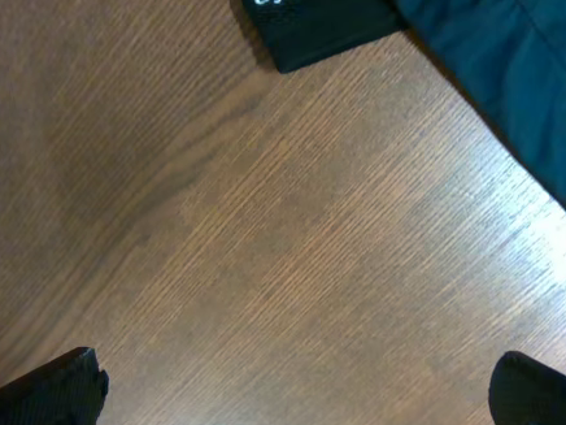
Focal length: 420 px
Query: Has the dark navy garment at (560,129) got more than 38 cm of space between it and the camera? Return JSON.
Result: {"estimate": false}
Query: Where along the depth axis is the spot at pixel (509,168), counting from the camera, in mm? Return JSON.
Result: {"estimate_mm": 223}
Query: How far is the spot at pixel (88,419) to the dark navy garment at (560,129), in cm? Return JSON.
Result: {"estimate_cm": 24.2}
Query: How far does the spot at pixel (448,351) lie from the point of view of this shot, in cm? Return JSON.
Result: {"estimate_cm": 24.7}
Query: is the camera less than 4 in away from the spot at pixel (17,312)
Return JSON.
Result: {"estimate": false}
